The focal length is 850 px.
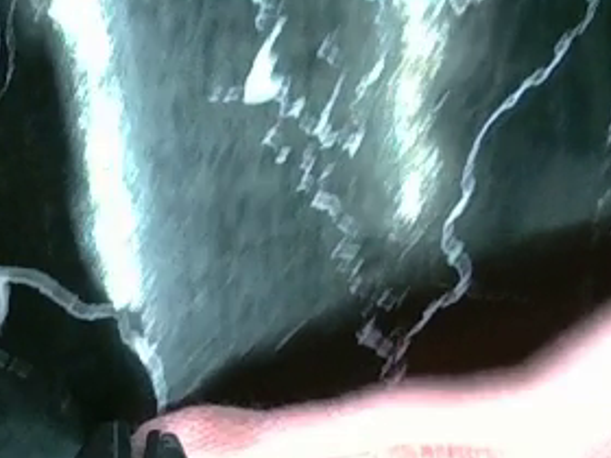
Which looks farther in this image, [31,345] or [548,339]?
[548,339]

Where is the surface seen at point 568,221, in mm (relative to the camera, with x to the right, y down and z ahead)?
(47, -1, 167)

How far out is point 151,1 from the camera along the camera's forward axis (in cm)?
12.4

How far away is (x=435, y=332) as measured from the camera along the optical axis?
16.5 centimetres

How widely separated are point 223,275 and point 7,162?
0.041 metres

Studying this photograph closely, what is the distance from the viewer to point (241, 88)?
13.3cm

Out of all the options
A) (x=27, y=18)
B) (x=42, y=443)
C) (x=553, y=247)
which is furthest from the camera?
(x=553, y=247)

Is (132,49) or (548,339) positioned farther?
(548,339)

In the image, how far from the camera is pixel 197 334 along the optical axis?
0.476 ft

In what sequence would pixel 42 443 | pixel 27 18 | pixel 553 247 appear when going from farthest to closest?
pixel 553 247 > pixel 42 443 > pixel 27 18

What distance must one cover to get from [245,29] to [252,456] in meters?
0.075

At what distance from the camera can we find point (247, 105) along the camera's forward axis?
135 mm

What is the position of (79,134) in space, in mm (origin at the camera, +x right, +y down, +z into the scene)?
(-33, -14, 126)

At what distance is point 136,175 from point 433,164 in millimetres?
51

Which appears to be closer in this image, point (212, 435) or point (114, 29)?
point (114, 29)

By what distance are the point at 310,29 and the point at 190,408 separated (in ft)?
0.219

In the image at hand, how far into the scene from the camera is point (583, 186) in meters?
0.166

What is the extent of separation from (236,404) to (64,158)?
5.6 cm

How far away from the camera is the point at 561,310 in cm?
17.4

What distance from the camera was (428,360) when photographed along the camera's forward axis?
0.546 ft

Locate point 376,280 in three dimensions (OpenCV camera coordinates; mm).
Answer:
(12, 9, 155)

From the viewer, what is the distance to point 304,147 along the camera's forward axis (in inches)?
5.55
